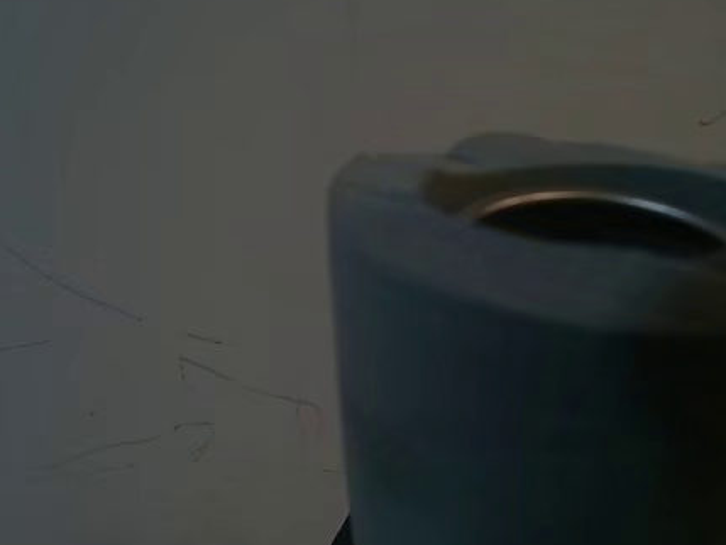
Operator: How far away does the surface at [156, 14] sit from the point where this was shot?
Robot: 174 mm.
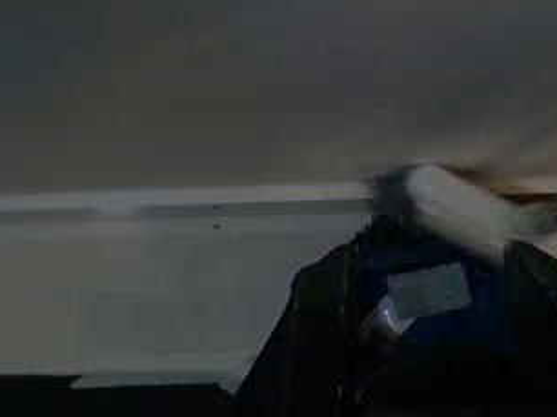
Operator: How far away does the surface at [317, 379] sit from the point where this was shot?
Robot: 84 mm.
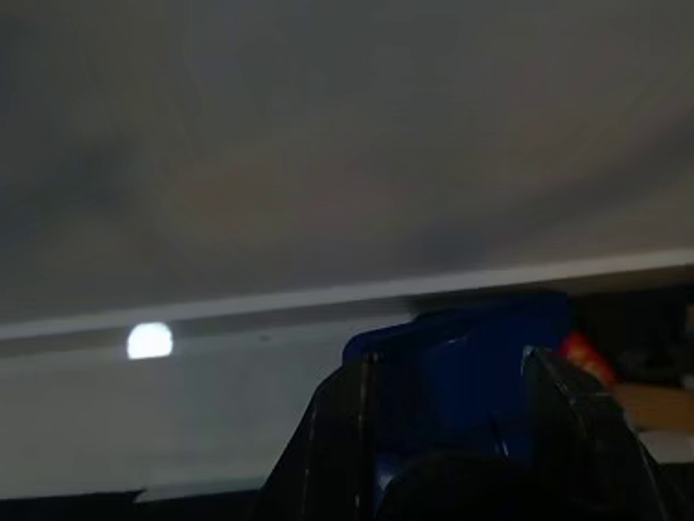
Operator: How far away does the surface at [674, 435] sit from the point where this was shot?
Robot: 610 mm.
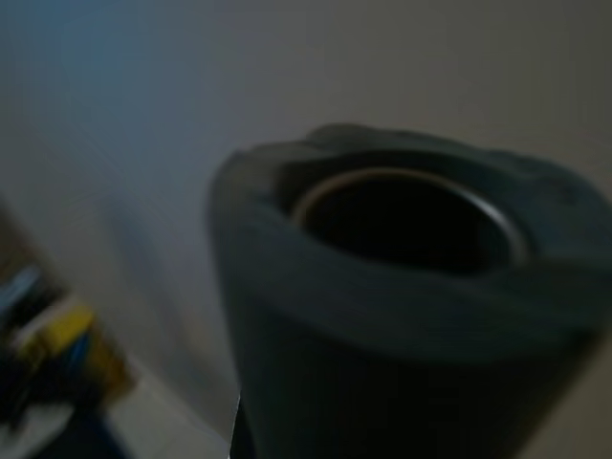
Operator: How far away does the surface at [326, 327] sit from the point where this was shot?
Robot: 75 mm.
